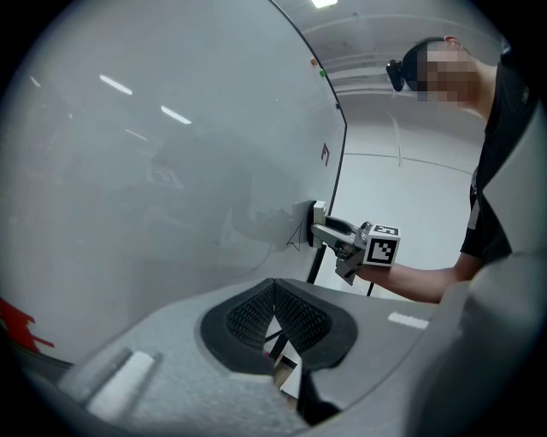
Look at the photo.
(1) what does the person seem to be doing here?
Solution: they seem to be wiping a whiteboard using a hand-held gripper.
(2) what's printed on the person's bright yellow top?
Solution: the top is black, not yellow
(3) Range to the spot at pixel (297, 274)? Measure in centimeters.
Solution: ~33.8 centimetres
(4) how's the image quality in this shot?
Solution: it's a fisheye view with dark corners, a bit soft, and the person's face is pixelated.
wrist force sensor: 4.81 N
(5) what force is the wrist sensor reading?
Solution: 4.81 N
